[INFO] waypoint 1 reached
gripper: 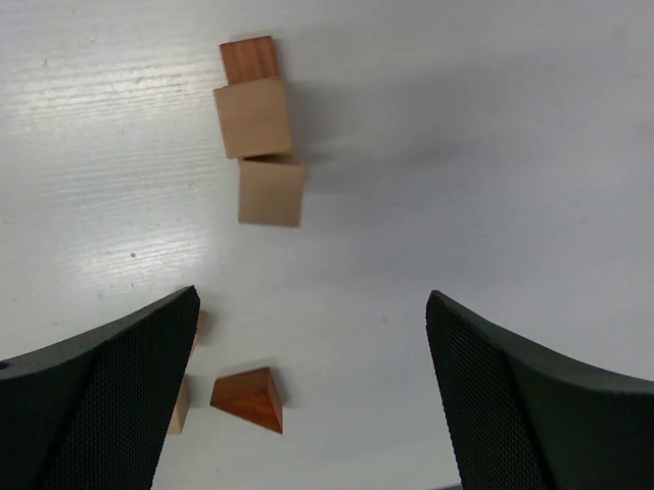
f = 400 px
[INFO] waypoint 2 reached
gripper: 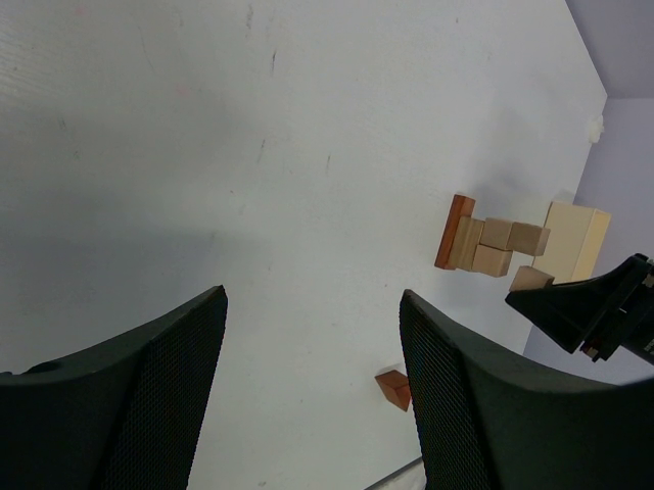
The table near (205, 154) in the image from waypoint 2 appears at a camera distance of 10 inches.
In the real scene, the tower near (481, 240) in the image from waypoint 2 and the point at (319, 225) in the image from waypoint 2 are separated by 8 inches, point to point.
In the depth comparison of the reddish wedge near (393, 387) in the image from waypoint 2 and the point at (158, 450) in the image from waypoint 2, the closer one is the point at (158, 450) in the image from waypoint 2.
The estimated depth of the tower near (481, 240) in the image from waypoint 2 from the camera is 17 inches.
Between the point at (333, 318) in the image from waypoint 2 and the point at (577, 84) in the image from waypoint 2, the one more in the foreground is the point at (333, 318) in the image from waypoint 2.
